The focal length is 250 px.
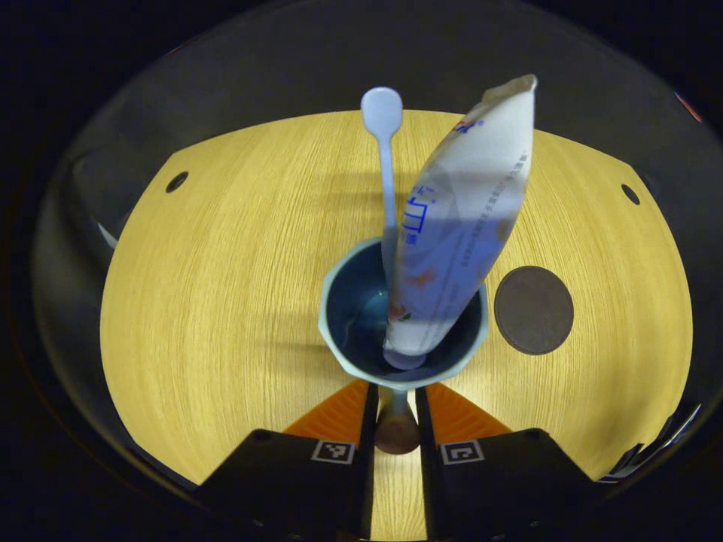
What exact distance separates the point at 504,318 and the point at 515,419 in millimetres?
120

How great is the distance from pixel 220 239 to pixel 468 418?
332 mm

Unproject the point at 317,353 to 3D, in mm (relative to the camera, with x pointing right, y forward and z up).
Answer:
(-43, 212, -87)

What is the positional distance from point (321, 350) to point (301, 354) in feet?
0.070

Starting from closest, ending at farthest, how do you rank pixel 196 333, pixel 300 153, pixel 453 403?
pixel 453 403 → pixel 196 333 → pixel 300 153

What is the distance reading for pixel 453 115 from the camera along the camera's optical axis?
31.7cm

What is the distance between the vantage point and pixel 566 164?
26.4cm

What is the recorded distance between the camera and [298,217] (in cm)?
27.8

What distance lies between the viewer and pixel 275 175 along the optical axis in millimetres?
314

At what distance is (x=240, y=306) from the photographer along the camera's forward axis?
9.42 inches

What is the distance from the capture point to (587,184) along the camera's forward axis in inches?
9.71

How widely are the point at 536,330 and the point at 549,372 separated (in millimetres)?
54

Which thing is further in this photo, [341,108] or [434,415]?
[341,108]

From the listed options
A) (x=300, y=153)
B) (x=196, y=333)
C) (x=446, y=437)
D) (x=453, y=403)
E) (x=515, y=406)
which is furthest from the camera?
(x=300, y=153)

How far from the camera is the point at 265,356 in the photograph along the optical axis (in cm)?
21.5

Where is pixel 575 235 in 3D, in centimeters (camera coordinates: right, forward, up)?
(27.7, 21.9, 5.7)

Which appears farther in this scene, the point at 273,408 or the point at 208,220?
the point at 208,220

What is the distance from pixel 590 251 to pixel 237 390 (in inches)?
18.37

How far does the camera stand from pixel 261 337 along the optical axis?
0.735 feet

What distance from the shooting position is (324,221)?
0.891 ft

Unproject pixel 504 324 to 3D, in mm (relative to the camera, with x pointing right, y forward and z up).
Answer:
(133, 192, -58)

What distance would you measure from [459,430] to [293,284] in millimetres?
210

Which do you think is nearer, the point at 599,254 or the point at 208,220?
the point at 599,254
